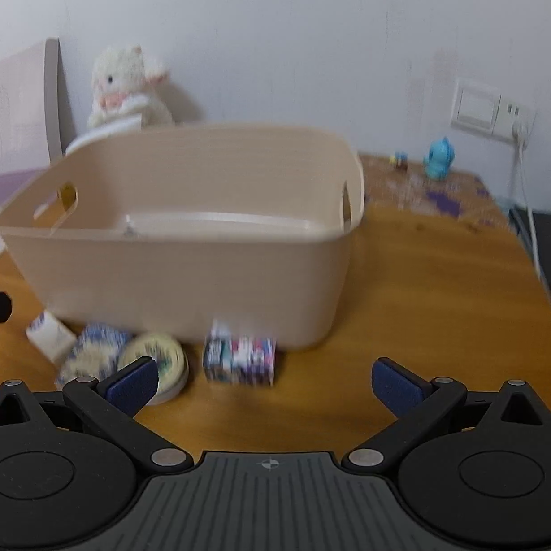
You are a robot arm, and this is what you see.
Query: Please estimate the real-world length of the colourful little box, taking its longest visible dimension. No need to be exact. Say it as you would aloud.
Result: Fifty millimetres
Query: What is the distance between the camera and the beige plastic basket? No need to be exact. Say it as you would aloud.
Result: One hundred eighty millimetres
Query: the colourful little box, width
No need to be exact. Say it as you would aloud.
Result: Thirty-three millimetres
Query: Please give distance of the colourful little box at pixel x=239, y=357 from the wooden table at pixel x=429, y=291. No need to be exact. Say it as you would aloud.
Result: One hundred ninety-nine millimetres
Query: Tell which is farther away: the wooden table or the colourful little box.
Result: The wooden table
